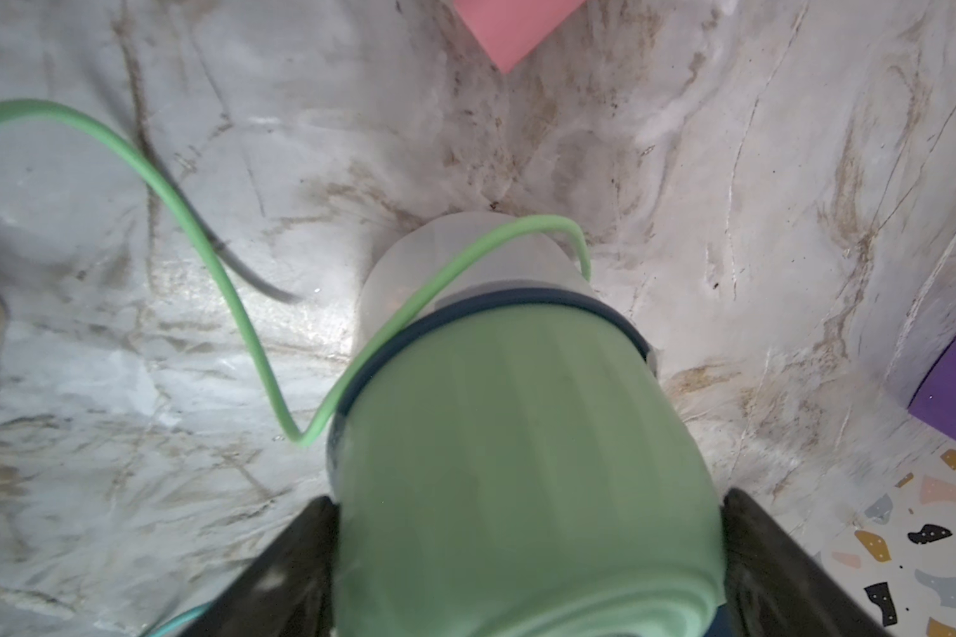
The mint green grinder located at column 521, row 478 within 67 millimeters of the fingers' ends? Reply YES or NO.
YES
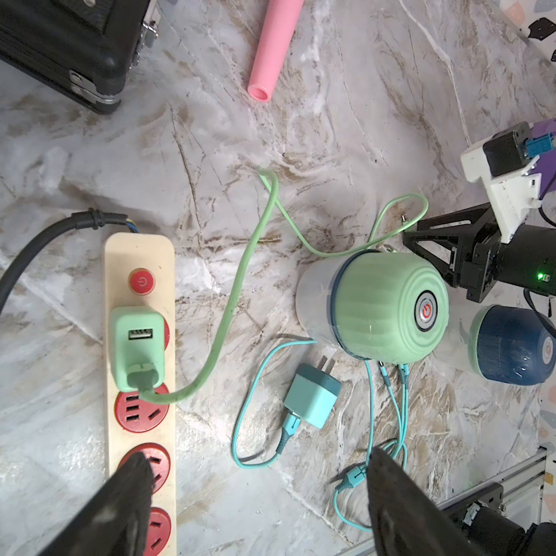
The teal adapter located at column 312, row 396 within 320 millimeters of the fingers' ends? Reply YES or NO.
YES
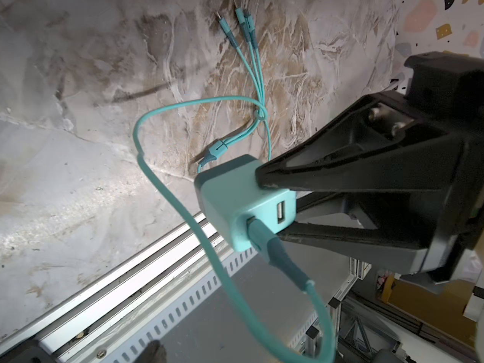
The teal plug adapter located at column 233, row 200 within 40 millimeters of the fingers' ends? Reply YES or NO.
NO
